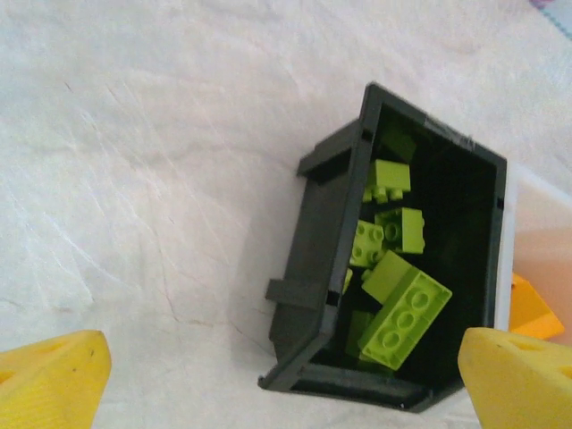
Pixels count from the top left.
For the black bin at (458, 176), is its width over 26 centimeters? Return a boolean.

False

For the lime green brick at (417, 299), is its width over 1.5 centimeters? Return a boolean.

True

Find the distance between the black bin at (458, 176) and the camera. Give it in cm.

The depth is 26.2 centimeters.

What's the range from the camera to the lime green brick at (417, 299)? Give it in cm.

Depth: 22.6 centimeters.

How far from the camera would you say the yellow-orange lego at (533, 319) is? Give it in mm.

Roughly 261 millimeters from the viewpoint.

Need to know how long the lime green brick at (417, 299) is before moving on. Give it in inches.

Roughly 2.5 inches.

